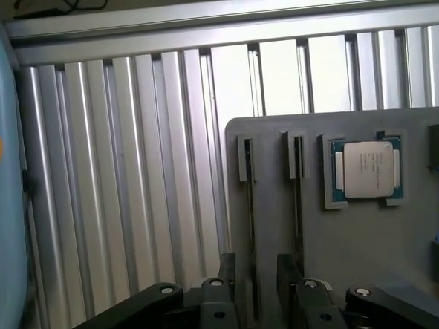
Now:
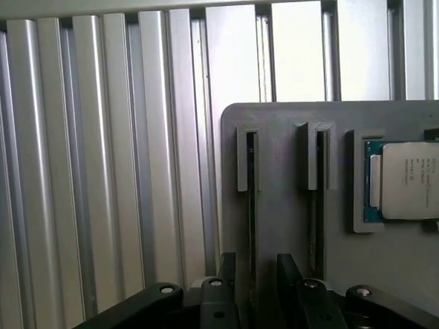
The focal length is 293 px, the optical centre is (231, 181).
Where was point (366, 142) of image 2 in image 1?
[332, 143]
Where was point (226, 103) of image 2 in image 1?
[229, 118]
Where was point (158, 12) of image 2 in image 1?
[175, 53]
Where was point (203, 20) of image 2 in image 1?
[209, 56]
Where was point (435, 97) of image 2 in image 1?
[384, 107]
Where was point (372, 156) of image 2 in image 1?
[336, 153]
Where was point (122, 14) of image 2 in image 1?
[149, 55]
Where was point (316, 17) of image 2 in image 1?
[293, 51]
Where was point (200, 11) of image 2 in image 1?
[207, 50]
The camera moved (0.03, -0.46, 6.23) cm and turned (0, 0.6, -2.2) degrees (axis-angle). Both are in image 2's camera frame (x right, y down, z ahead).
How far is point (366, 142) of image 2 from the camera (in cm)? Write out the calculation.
In image 1: (332, 143)
Lens distortion: small
Corrected for the turn = (332, 143) rotated by (0, -0.6, 2.2) degrees = (330, 147)
Disparity in x = 330 - 366 = -36 px
Pixels from centre = 330 - 231 = 99 px
Depth = (focal length * move right - pixels from centre * move ahead) / disparity = (293 * 0.03 - 99 * 6.23) / (-36) = (8.79 - 616.77) / (-36) = -607.98 / (-36) = 16.9 cm
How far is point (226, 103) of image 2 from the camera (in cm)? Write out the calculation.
In image 1: (229, 118)
Lens distortion: small
Corrected for the turn = (229, 118) rotated by (0, -0.6, 2.2) degrees = (228, 118)
Disparity in y = 118 - 103 = 15 px
Pixels from centre = 118 - 181 = -63 px
Depth = (focal length * move down - pixels from centre * move ahead) / disparity = (293 * (-0.46) - (-63) * 6.23) / 15 = (-134.78 - (-392.49)) / 15 = 257.71 / 15 = 17.2 cm
